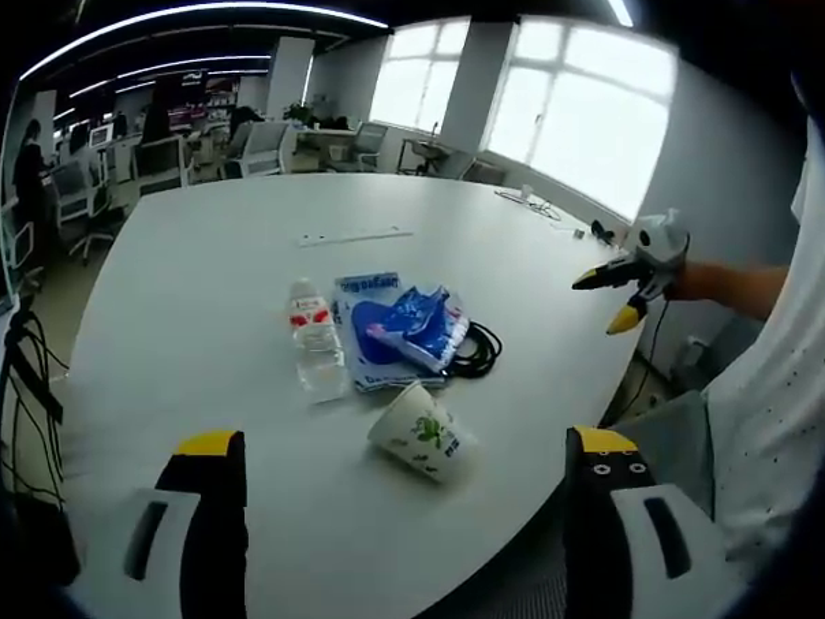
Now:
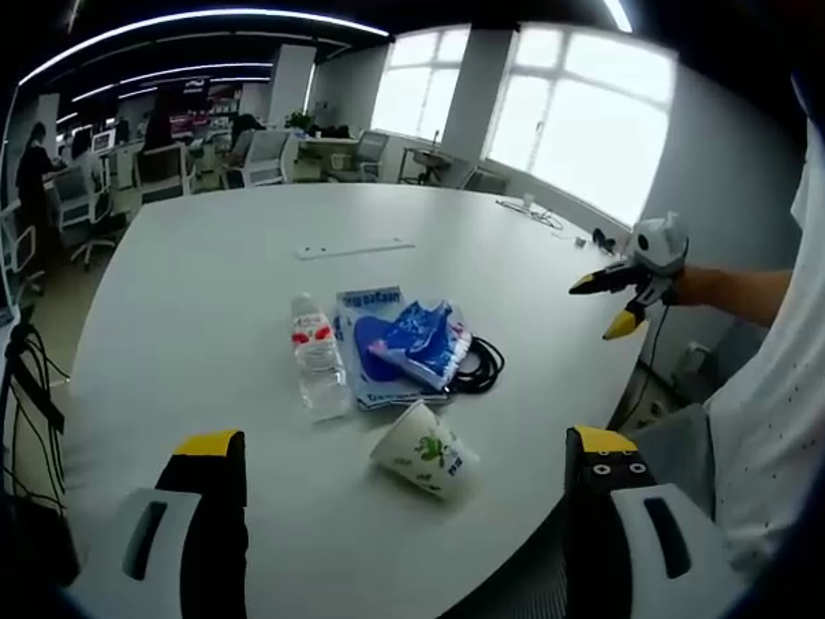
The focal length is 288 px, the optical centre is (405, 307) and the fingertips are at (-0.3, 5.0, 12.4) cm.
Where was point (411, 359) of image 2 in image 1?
[409, 341]
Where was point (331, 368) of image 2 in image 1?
[329, 350]
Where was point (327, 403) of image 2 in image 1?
[325, 385]
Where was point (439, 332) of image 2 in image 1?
[436, 316]
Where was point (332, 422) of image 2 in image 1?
[330, 404]
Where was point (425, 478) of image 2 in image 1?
[421, 460]
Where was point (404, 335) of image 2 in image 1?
[402, 319]
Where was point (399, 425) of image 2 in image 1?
[396, 406]
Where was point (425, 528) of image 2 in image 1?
[422, 511]
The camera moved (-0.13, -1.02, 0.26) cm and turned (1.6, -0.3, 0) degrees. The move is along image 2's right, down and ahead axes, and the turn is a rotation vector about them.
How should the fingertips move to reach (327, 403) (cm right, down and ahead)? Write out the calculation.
In image 1: (325, 385)
Lens distortion: small
Without the rotation = (325, 385) rotated by (-1.6, 0.3, 0) degrees = (326, 394)
Shift in y = 394 - 403 = -9 px, too small to triangulate
Depth ≈ 27.2 cm
Right of the camera ≈ -7.9 cm
Down from the camera ≈ 9.7 cm
From the fingertips = (right, down, depth) - fingertips = (-7.9, 9.7, 27.2) - (-0.3, 5.0, 12.4) = (-7.6, 4.7, 14.8) cm
Between the fingers? no
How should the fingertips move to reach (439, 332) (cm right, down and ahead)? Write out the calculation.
In image 1: (436, 316)
Lens distortion: small
Without the rotation = (436, 316) rotated by (-1.6, 0.3, 0) degrees = (438, 324)
Shift in y = 324 - 332 = -8 px, too small to triangulate
Depth ≈ 37.8 cm
Right of the camera = (x - centre x) * depth / focal length = (439 - 405) * 37.8 / 288 = 4.5 cm
Down from the camera = (y - centre y) * depth / focal length = (332 - 307) * 37.8 / 288 = 3.3 cm
From the fingertips = (right, down, depth) - fingertips = (4.5, 3.3, 37.8) - (-0.3, 5.0, 12.4) = (4.8, -1.7, 25.4) cm
Between the fingers? no
